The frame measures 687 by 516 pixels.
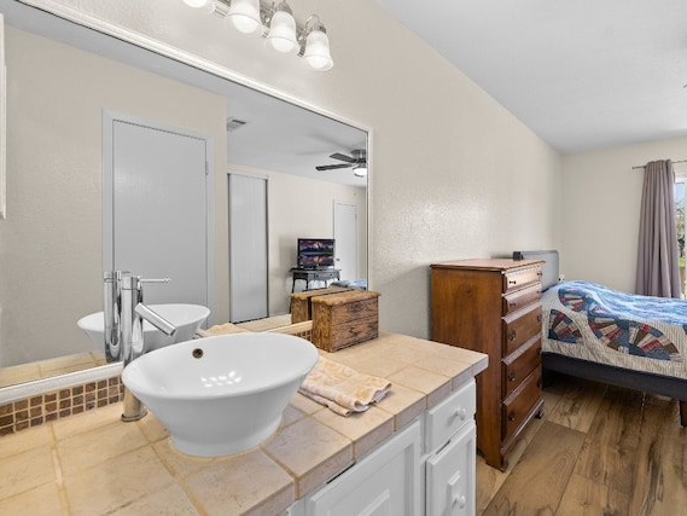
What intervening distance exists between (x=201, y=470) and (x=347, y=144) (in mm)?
1373

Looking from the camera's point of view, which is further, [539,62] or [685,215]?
[685,215]

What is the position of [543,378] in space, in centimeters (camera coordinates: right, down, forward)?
(181, 109, 306)

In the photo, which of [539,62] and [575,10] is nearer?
[575,10]

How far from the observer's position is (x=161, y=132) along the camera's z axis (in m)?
1.03

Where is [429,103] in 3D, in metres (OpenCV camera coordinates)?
(0.53, -0.95, 2.08)

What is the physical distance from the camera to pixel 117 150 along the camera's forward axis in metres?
0.95

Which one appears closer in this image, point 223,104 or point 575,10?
point 223,104

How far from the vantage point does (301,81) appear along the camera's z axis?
1376 mm

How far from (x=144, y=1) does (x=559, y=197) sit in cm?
492

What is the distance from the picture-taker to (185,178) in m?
1.09

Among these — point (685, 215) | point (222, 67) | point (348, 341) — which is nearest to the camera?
point (222, 67)

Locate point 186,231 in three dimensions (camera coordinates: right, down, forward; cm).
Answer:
(-51, -9, 110)

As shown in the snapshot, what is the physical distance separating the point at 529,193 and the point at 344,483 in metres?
3.60

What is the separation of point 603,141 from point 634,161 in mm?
480

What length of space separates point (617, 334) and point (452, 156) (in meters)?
1.74

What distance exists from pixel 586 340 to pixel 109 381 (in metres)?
2.94

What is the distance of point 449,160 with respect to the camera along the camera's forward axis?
7.48ft

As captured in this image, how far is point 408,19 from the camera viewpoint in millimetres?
1836

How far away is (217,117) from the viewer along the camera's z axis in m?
1.17

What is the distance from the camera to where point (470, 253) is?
253 centimetres

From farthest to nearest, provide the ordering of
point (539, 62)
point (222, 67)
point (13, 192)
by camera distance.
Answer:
1. point (539, 62)
2. point (222, 67)
3. point (13, 192)

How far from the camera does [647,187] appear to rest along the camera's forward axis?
389 centimetres
